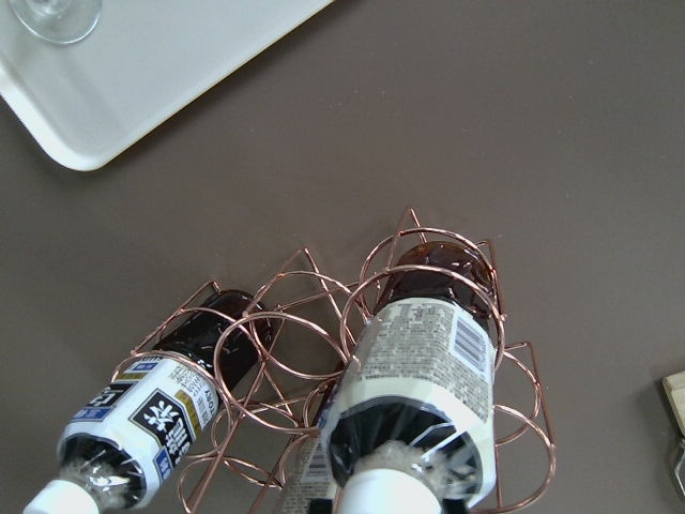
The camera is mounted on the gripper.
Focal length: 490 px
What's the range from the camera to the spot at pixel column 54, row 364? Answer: From where the picture was taken, the spot at pixel column 54, row 364 is about 18.4in away.
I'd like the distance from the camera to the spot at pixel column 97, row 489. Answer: Relative to the camera, the spot at pixel column 97, row 489 sits at a depth of 9.7in.
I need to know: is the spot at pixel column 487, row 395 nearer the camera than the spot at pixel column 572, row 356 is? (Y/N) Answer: Y
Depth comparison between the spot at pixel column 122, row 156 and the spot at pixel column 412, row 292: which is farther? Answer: Between the spot at pixel column 412, row 292 and the spot at pixel column 122, row 156, the one that lies farther from the camera is the spot at pixel column 122, row 156.
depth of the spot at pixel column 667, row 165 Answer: From the lens, the spot at pixel column 667, row 165 is about 13.1in away.
